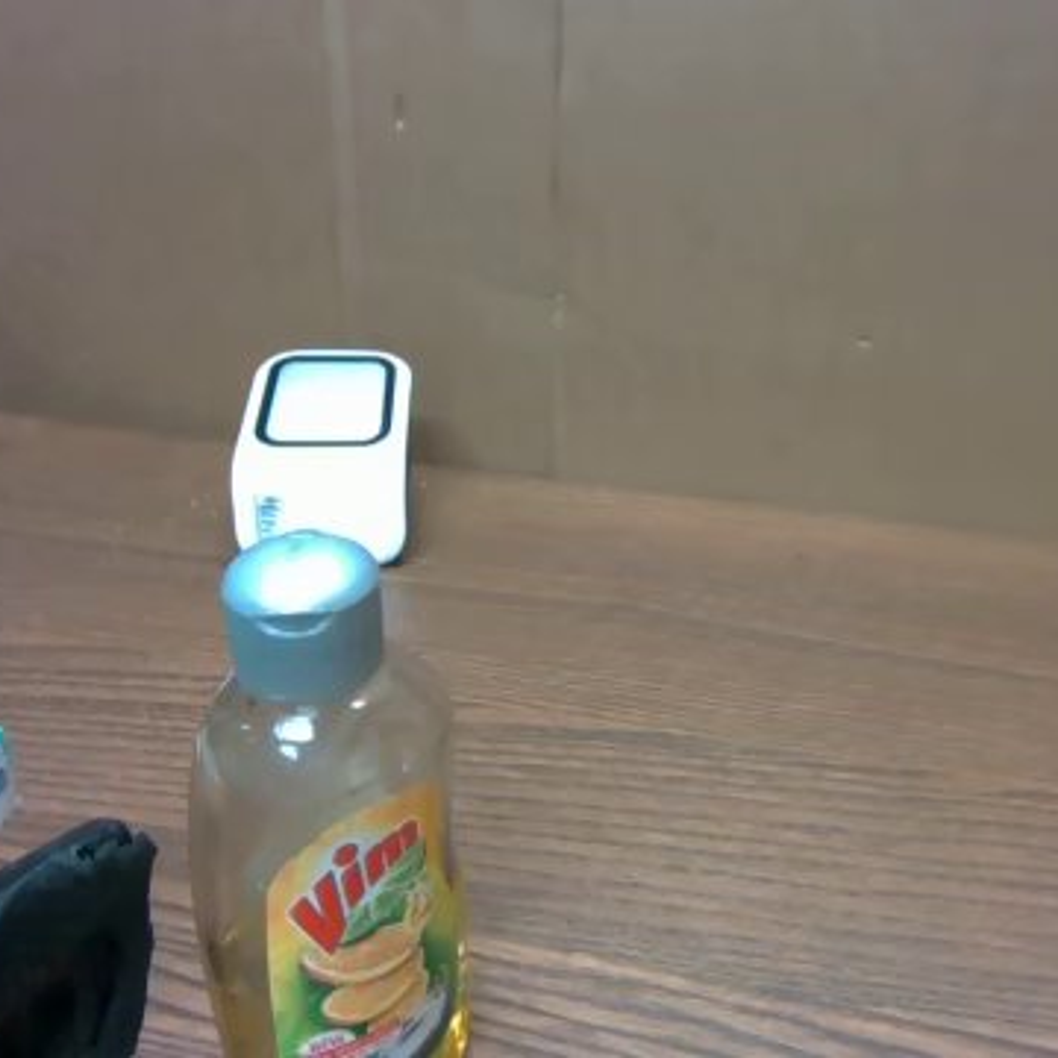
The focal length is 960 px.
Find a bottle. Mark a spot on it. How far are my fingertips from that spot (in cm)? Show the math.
Where the fingertips would meet: pixel (651, 875), depth ~ 9.5 cm
Bottle: pixel (324, 871), depth ~ 20.4 cm
Ahead = object depth - fingertip depth = 20.4 - 9.5 = 10.9 cm
Right of the fingertips ~ -7.1 cm
Down from the fingertips ~ 4.0 cm
Straight-line distance = sqrt(ahead**2 + right**2 + down**2) = sqrt(10.9**2 + (-7.1)**2 + 4.0**2) = 13.6 cm
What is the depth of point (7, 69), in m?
0.615
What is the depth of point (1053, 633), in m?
0.508
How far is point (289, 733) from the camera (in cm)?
19.8
